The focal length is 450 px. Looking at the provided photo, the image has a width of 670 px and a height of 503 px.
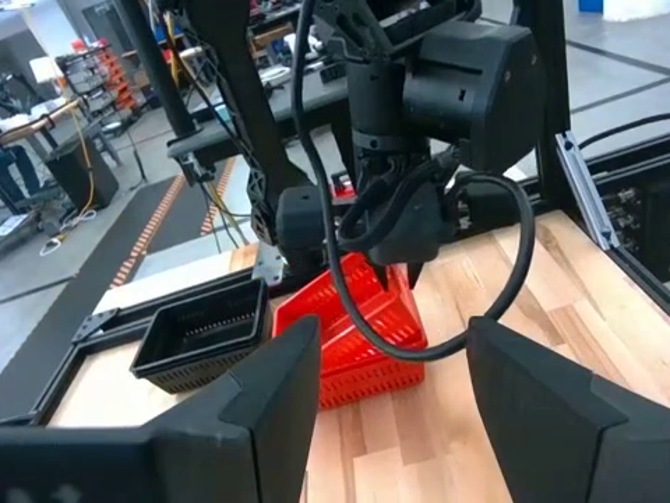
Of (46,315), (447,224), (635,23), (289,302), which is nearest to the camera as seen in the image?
(447,224)

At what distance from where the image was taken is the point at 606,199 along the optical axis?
58.3 cm

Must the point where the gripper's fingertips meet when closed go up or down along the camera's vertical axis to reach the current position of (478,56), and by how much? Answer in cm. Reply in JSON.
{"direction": "up", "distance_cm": 12.2}

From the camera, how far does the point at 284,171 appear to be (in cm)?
54.5

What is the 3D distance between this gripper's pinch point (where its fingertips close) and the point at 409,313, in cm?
33.6

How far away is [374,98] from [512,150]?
0.091 metres

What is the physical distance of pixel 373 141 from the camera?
304 mm

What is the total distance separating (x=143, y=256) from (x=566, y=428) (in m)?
3.386

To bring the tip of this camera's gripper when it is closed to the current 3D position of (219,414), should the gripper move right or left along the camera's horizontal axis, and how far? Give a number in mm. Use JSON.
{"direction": "left", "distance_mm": 30}

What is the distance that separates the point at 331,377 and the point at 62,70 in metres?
5.299

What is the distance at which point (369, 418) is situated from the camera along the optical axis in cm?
42.7

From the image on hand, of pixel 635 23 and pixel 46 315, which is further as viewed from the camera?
pixel 635 23

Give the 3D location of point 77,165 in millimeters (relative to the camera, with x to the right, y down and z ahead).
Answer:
(-2402, -802, 4305)

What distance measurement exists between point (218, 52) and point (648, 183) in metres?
0.549

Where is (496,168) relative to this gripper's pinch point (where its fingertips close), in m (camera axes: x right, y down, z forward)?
(0.079, -0.068, 0.150)

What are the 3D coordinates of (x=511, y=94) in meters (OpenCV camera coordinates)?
(0.096, -0.085, 0.241)

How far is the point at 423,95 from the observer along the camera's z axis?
0.848ft

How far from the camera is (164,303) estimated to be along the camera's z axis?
72.4 cm

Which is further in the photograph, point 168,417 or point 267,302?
point 267,302

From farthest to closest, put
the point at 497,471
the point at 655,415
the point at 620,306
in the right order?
the point at 620,306 > the point at 497,471 > the point at 655,415

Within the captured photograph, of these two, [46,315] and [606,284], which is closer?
[606,284]

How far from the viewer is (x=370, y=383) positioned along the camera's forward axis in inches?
16.93

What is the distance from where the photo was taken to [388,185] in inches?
11.77

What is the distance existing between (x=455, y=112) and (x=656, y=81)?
10.000ft

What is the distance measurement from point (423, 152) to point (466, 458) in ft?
0.813

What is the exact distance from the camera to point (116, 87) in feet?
16.597

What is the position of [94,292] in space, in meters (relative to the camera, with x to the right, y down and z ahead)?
(-1.562, 0.268, 2.986)
